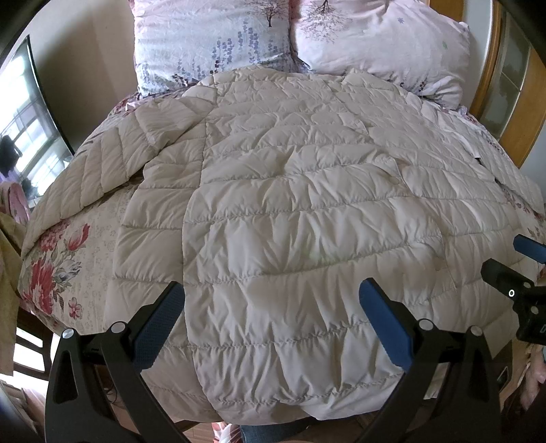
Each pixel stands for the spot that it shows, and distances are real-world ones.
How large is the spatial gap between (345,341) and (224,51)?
1.692ft

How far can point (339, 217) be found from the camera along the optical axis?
151mm

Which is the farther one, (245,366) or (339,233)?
(339,233)

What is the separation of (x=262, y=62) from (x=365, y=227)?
1.370ft

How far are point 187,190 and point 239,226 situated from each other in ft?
0.227

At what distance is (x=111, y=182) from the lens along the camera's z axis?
205 millimetres

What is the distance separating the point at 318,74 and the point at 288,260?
43.6 cm

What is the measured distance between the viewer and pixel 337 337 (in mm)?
108

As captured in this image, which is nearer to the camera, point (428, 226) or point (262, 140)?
point (428, 226)

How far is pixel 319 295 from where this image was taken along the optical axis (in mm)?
122

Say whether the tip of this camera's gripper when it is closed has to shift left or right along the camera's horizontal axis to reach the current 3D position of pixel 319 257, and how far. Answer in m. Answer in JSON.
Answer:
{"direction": "right", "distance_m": 0.031}

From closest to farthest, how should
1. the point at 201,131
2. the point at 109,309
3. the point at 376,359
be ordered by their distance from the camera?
the point at 376,359 < the point at 109,309 < the point at 201,131

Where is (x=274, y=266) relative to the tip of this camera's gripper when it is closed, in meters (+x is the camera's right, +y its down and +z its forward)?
(0.002, -0.006, 0.004)

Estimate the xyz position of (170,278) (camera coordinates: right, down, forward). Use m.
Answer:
(-0.074, 0.042, 0.137)

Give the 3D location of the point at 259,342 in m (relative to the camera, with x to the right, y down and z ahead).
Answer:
(-0.008, 0.072, 0.111)

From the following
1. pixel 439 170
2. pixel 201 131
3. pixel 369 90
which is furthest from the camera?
pixel 369 90

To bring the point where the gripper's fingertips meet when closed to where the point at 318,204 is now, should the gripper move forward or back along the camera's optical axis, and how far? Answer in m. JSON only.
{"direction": "forward", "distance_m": 0.029}

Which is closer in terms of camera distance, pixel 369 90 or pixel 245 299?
pixel 245 299

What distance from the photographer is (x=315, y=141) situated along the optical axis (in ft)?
0.691

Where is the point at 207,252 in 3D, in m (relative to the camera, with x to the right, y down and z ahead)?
(-0.046, 0.022, 0.146)

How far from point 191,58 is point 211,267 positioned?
462 mm

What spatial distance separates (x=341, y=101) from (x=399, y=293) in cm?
30.1

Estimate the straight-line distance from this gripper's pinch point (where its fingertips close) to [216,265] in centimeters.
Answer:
4.0

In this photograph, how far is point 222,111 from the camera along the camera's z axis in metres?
0.269

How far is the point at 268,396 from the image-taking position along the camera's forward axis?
95 mm

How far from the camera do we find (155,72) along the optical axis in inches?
13.58

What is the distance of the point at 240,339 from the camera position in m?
0.113
